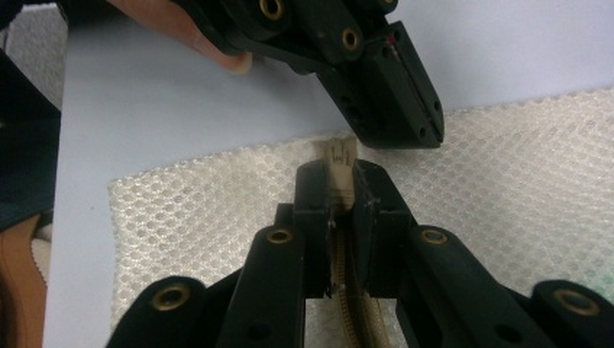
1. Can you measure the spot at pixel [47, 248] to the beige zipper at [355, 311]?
That's roughly 18.2 centimeters.
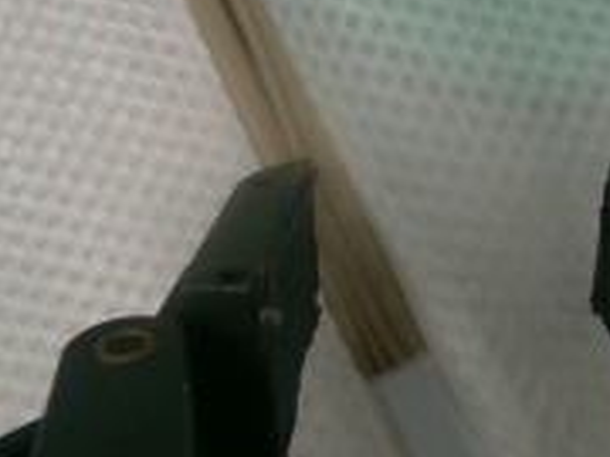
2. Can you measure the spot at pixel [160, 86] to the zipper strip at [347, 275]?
That's roughly 5.4 centimeters.
